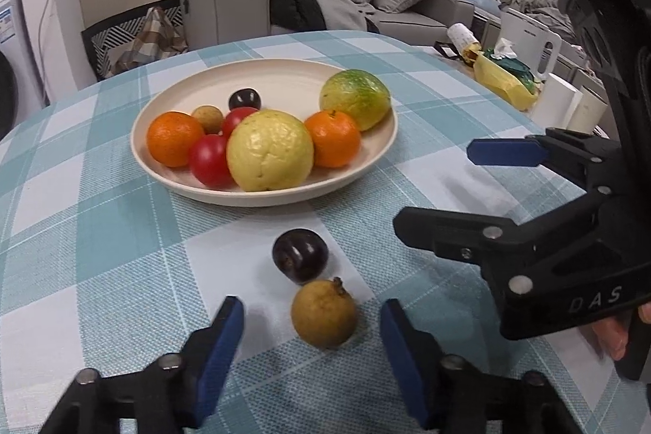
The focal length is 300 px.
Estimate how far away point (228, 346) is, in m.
0.094
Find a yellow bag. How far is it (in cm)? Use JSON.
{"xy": [490, 76], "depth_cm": 50.0}
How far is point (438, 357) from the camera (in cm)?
7.7
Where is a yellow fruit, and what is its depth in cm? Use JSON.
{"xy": [269, 154], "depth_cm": 14.0}
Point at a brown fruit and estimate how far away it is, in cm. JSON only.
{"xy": [323, 312], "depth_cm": 10.9}
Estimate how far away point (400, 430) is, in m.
0.100
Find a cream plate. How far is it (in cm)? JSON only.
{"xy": [288, 85], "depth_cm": 26.3}
